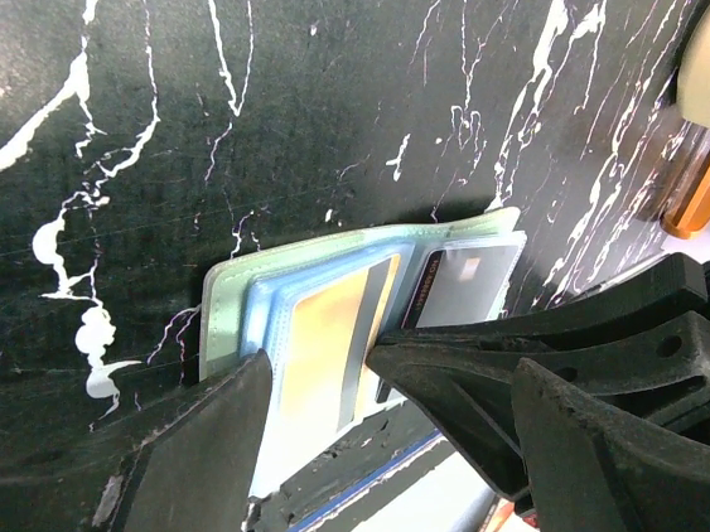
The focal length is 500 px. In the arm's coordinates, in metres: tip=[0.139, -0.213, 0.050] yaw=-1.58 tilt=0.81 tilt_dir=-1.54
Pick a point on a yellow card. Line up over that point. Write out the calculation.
Yellow card: at (322, 333)
Spot straight below the gripper: (328, 313)
Error right in the picture ≈ -0.004 m
Error up in the picture ≈ -0.007 m
Picture right, in the arm's axes = (cos(yaw), sin(yaw)) = (cos(-1.58), sin(-1.58)) = (-0.009, -1.000)
Picture up, in the arm's axes = (-sin(yaw), cos(yaw)) = (1.000, -0.009)
Move = error right * picture right + error up * picture up = -0.004 * (-0.009, -1.000) + (-0.007) * (1.000, -0.009) = (-0.007, 0.004) m
Goal = tip + move = (0.139, -0.213) + (-0.007, 0.004) = (0.132, -0.209) m
Length of the move = sqrt((-0.007)^2 + 0.004^2) = 0.008 m
Lined up before the move (within 0.02 m)? 0.008 < 0.02, so yes
